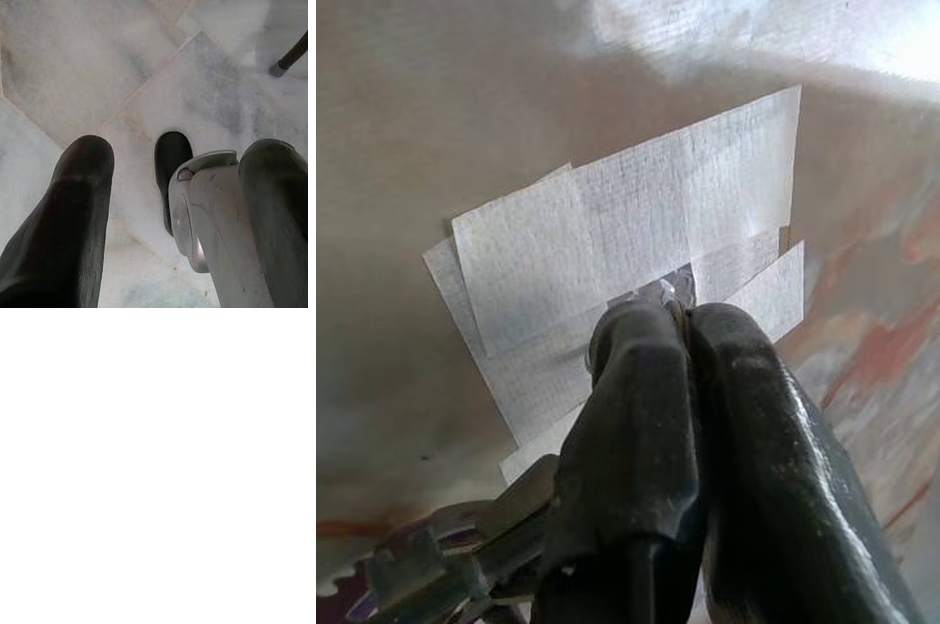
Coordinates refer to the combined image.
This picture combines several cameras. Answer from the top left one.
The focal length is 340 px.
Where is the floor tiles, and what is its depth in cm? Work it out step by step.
Position in the image: (50, 56)
Endpoints: (1, 61), (166, 61)
Size in the image = 166 − 1 = 165 px
Real size ≈ 30.6 cm
Distance from the camera = focal length × real size / size in the image = 340 × 30.6 / 165 = 63.1 cm
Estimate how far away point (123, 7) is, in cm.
62.9
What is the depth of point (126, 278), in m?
0.643
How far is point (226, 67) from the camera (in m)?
0.640
